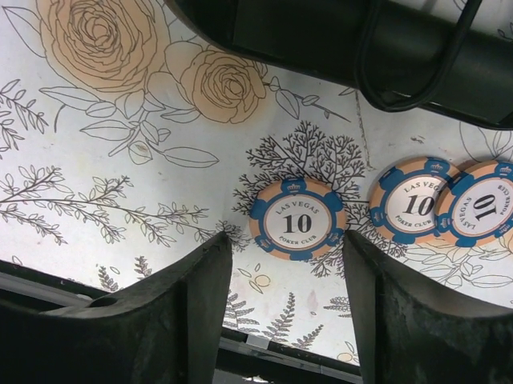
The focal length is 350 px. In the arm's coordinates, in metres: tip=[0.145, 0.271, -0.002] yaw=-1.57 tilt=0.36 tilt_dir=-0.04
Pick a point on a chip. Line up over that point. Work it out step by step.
Chip: pixel (298, 216)
Where the gripper would land: (286, 238)
Offset right in the image ≈ 0.005 m
Offset up in the image ≈ 0.011 m
Image right, in the arm's axes = (cos(yaw), sin(yaw)) = (cos(-1.57), sin(-1.57)) = (0.001, -1.000)
Image up, in the arm's axes = (-sin(yaw), cos(yaw)) = (1.000, 0.001)
Move = offset right × image right + offset up × image up = 0.005 × (0.001, -1.000) + 0.011 × (1.000, 0.001) = (0.011, -0.005) m
Target = tip + move = (0.145, 0.271) + (0.011, -0.005) = (0.156, 0.266) m
Length of the move = √(0.011² + (-0.005)²) = 0.012 m
Lined up to begin with (within 0.02 m)? 0.012 < 0.02, so yes
